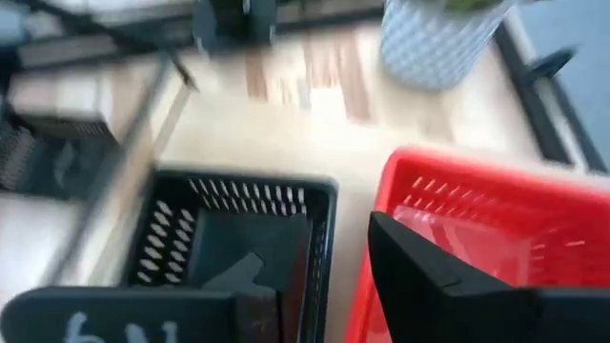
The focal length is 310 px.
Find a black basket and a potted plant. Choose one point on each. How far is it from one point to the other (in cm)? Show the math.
Black basket: at (55, 148), depth ≈ 43.1 cm
Potted plant: at (437, 31), depth ≈ 32.9 cm
Difference across the image ≈ 51.0 cm
Depth difference = 43.1 − 32.9 = 10.2 cm
Straight-line distance = √(difference across the image² + depth difference²) = √(51.0² + 10.2²) = 52.0 cm
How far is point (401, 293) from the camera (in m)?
0.074
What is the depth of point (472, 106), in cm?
40.9
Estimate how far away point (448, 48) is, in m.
0.345
